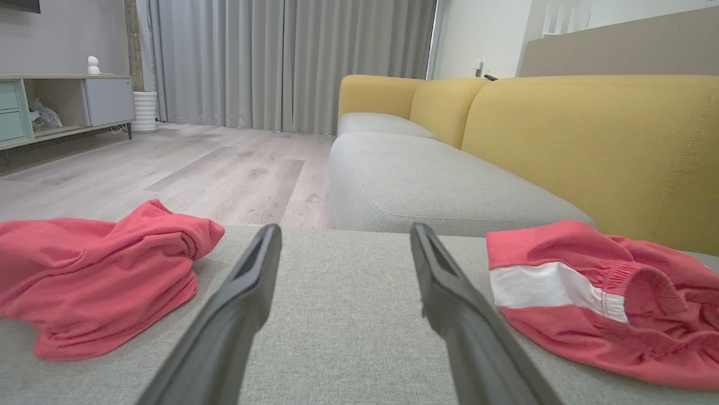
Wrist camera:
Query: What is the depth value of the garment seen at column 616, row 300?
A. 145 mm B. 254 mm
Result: B
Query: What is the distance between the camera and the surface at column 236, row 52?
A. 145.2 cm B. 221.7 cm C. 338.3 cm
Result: C
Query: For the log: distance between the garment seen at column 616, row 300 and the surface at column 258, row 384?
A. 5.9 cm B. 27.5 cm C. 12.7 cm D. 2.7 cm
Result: B
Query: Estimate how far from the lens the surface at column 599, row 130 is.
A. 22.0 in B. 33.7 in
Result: B
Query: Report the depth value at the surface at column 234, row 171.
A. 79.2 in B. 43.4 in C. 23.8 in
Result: A
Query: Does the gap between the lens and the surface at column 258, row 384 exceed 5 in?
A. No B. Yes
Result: B
